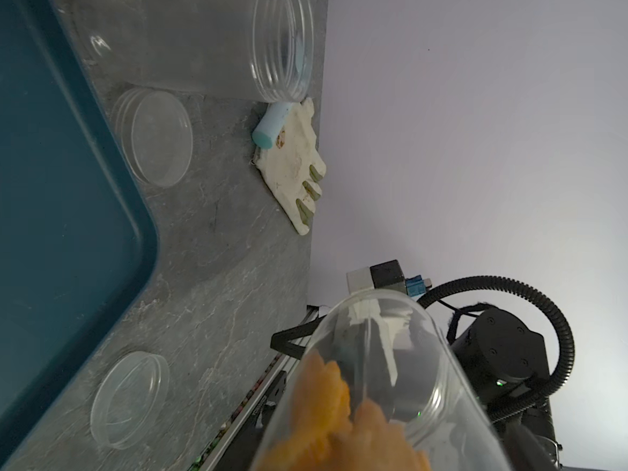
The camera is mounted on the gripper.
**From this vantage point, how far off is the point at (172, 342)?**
Its depth is about 13.6 in.

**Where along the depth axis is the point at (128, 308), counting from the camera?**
Approximately 10.7 in.

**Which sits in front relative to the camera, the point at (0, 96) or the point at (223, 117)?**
The point at (0, 96).

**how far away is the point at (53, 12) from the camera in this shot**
I'd estimate 8.0 in.

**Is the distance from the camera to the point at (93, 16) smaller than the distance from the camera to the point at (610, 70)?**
yes

